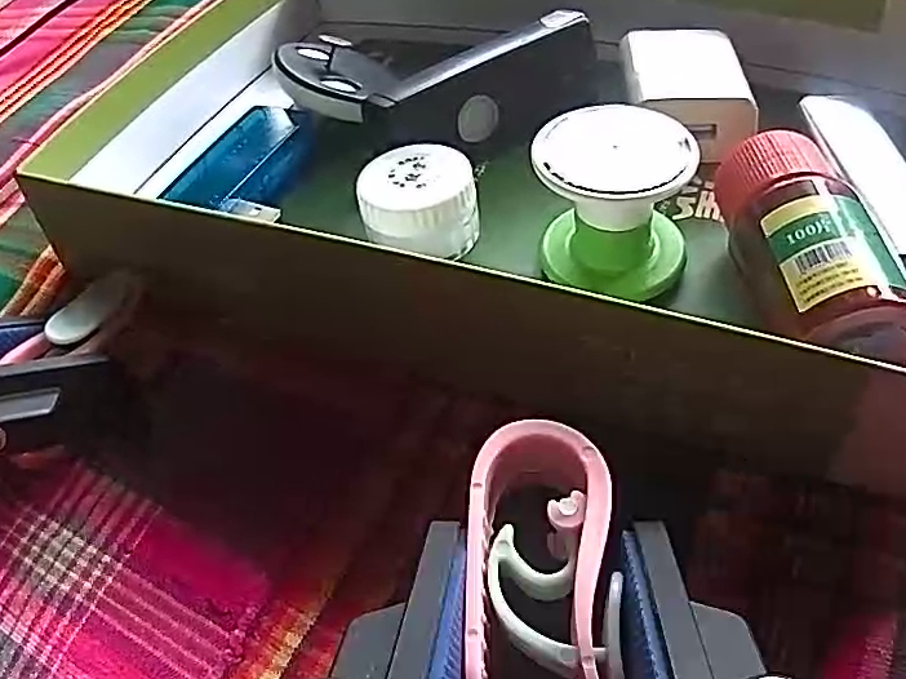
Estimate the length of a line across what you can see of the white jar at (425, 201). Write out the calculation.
Actual size ~ 2.7 cm
Endpoints: (357, 207), (477, 198)
Apparent size = sqrt((477 - 357)**2 + (207 - 198)**2) = 120 px
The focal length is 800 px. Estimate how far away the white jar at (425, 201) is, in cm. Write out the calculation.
Distance from the camera = focal length * actual size / apparent size = 800 * 2.7 / 120 = 18.0 cm
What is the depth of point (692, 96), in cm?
18.9
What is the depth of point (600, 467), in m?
0.119
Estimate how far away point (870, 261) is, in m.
0.134
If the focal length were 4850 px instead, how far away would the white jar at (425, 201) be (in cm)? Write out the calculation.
Distance from the camera = focal length * actual size / apparent size = 4850 * 2.7 / 120 = 109.1 cm
